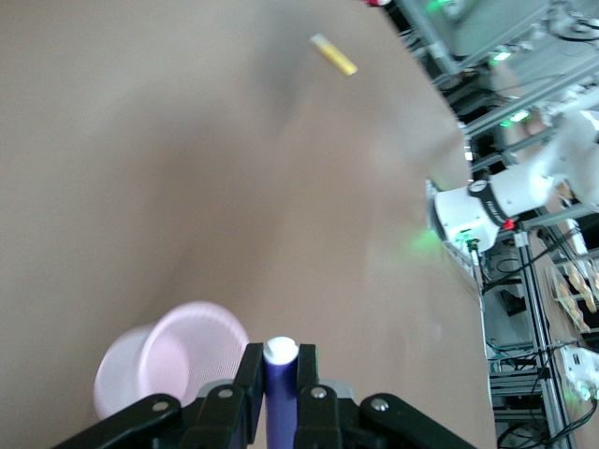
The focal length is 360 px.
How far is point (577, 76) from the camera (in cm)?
137.5
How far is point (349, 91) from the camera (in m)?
0.872
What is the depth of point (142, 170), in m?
0.404
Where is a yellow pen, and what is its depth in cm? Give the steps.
Location: (332, 53)
Opposite edges: (313, 36), (353, 73)
Apparent size = sqrt((353 - 313)^2 + (73 - 36)^2) = 54 px
Real size: about 13.3 cm
Distance = focal length * real size / apparent size = 360 * 13.3 / 54 = 88.7 cm
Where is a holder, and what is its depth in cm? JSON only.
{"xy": [173, 369], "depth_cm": 33.3}
